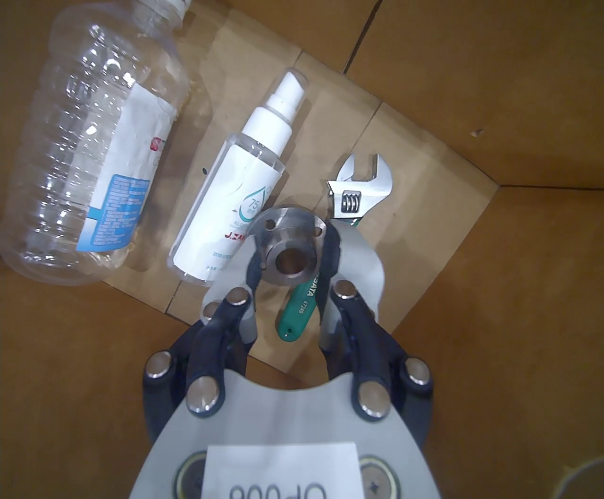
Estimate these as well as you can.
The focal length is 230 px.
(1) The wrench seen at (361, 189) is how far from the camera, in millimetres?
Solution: 152 millimetres
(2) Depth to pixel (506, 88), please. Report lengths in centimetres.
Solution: 8.5 centimetres
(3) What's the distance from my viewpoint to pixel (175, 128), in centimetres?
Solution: 15.3 centimetres
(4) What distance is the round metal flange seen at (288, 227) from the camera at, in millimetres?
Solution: 127 millimetres
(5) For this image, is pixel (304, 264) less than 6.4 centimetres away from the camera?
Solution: no
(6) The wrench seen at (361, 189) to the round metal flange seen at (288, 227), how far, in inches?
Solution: 2.4 inches
